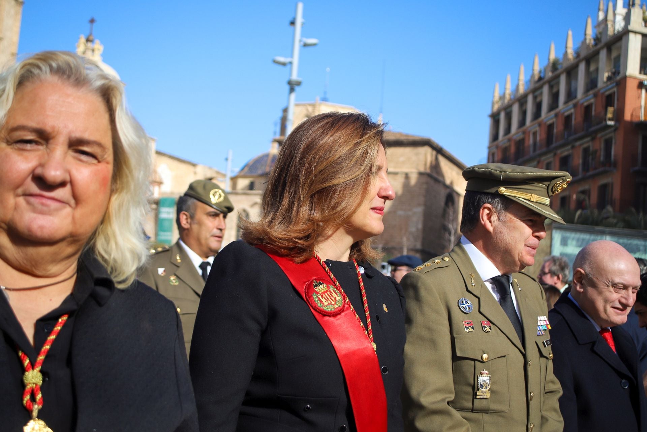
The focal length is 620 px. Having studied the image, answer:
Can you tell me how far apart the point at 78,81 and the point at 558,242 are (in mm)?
17735

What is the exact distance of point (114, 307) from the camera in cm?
199

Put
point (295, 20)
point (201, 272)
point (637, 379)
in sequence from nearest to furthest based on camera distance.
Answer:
point (637, 379) → point (201, 272) → point (295, 20)

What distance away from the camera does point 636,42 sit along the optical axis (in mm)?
39781

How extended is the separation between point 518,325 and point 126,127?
8.29 ft

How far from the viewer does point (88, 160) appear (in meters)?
1.96

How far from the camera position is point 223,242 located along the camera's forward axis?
5225 centimetres

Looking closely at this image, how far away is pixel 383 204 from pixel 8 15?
2374 cm

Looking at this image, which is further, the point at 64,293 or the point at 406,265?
the point at 406,265

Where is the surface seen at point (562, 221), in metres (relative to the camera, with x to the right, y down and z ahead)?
(1.45, 0.03, 3.78)

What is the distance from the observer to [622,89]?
1565 inches

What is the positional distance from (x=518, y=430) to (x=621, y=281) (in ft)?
5.14

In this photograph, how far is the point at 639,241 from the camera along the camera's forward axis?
16.4m

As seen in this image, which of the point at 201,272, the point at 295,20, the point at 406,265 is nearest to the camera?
the point at 201,272

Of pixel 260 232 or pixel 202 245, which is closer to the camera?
pixel 260 232

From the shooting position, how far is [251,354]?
2490 millimetres

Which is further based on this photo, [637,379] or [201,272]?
[201,272]

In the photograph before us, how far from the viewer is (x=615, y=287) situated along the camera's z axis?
426 cm

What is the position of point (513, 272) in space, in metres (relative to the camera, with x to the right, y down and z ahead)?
(1.14, 0.34, 3.71)

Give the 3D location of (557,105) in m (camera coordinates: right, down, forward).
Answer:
(18.09, -8.55, 48.00)

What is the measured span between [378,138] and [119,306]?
147 cm

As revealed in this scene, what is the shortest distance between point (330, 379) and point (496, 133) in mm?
57900

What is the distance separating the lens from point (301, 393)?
245 centimetres
